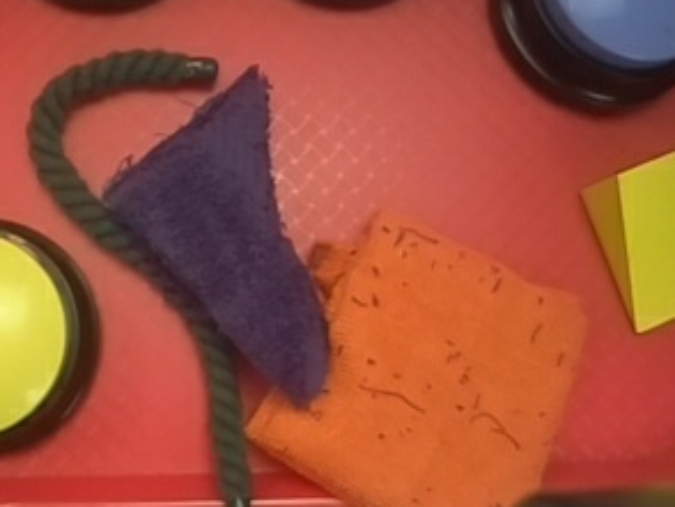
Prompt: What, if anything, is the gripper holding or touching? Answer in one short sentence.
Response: The gripper doesn't appear to be holding anything.

Prompt: Which is nearer to us in this shot, pixel (559, 340) or pixel (1, 308)?
Response: pixel (1, 308)

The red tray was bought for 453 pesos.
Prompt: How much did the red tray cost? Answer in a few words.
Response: 453 pesos

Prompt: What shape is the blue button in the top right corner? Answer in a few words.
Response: Round, like a dome

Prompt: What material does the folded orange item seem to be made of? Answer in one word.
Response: Fabric

